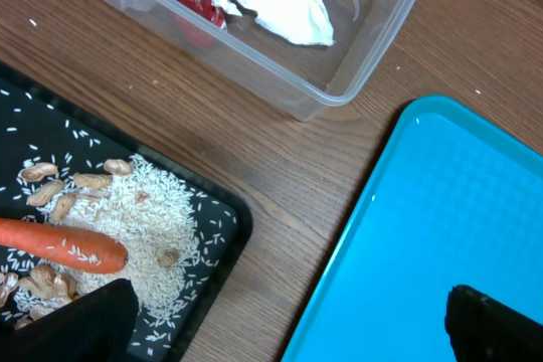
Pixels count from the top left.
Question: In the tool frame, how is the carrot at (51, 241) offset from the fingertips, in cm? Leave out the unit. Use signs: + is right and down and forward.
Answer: [-18.7, 8.0, 13.4]

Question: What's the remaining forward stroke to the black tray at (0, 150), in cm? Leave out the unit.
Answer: 17.9

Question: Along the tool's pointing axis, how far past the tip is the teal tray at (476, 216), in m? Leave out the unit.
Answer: 0.229

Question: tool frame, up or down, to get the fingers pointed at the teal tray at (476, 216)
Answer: down

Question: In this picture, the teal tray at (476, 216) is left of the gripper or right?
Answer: right

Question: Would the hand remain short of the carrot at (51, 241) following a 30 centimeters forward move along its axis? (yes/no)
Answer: no

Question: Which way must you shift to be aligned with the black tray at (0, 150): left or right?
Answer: left

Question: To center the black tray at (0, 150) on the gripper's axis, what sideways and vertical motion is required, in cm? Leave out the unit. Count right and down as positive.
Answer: [-24.1, 2.1]

